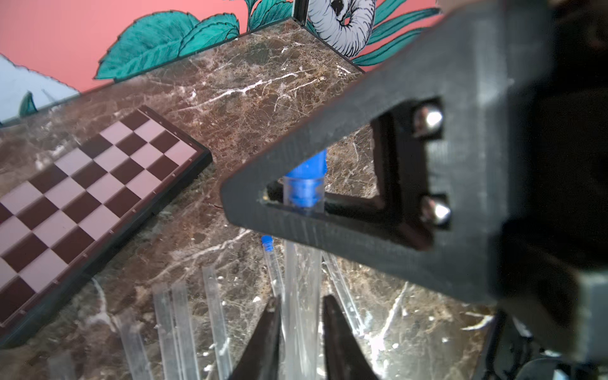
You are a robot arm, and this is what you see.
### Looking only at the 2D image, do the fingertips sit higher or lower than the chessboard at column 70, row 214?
Lower

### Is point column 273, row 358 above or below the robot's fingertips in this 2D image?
Below

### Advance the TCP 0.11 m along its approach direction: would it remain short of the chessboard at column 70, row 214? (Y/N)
Y

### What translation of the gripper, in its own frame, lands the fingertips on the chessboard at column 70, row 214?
Left 282 mm, down 63 mm, forward 157 mm

